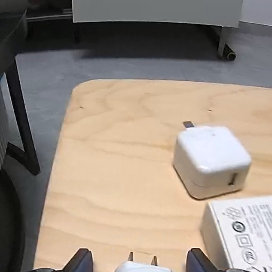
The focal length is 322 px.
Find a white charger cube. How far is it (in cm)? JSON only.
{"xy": [211, 160], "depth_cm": 19.3}
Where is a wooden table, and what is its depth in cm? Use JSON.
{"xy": [132, 113], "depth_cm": 27.2}
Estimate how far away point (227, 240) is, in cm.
15.3
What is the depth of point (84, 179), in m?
0.215
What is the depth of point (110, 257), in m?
0.175
